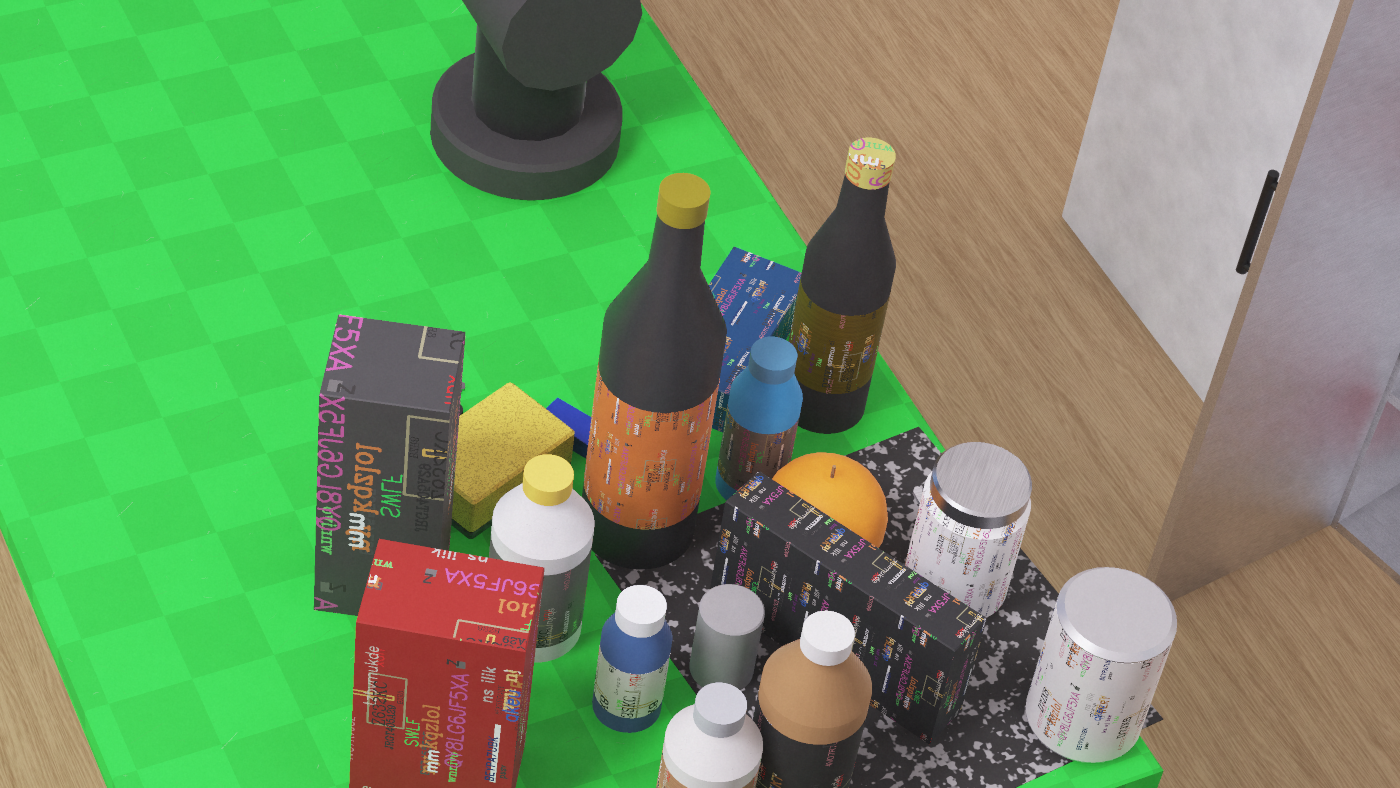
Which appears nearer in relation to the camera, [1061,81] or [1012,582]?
[1012,582]

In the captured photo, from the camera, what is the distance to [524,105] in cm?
215.3

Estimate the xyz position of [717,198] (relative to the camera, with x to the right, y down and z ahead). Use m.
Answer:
(0.013, -0.143, 2.208)

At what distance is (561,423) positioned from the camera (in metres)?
1.99

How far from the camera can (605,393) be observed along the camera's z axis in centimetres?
186.5

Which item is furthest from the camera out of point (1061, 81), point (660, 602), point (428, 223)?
point (1061, 81)

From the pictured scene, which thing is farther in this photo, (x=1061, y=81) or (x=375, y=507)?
(x=1061, y=81)

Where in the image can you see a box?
[856,583]

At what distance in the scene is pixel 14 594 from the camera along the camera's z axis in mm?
3018

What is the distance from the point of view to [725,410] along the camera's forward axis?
6.673ft

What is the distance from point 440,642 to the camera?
169.3 cm

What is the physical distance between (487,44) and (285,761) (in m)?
0.57

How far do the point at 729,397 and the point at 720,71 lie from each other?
1761 millimetres

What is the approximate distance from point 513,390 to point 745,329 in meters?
0.17

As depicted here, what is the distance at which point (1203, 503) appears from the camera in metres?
3.06

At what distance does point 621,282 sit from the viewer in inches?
84.19

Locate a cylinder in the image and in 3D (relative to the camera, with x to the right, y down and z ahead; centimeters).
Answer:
[727,636], at (1.7, 14.9, 185.5)

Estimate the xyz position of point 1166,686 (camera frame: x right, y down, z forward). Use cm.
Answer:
(47.7, 29.9, 309.8)

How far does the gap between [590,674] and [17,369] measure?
17.66 inches
